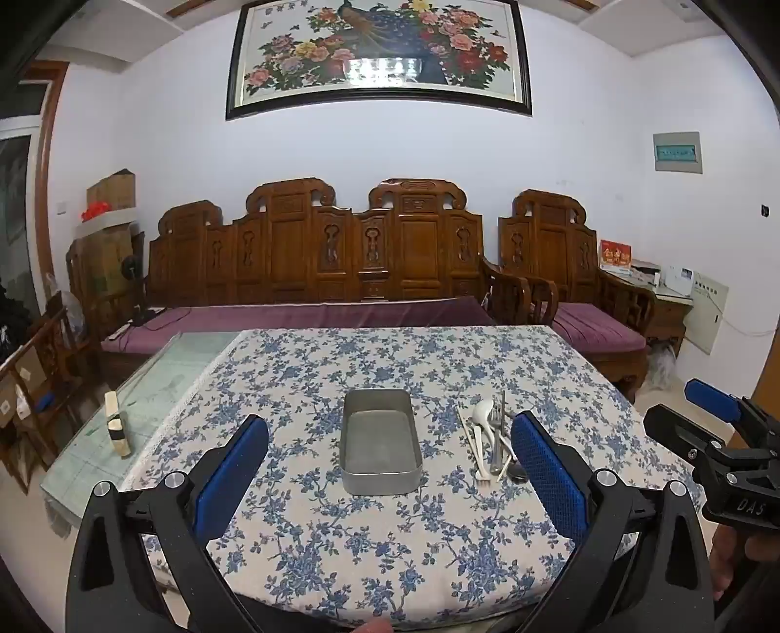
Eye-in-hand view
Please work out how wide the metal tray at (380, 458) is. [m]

Approximately 0.14 m

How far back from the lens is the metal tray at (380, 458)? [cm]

Approximately 47 cm

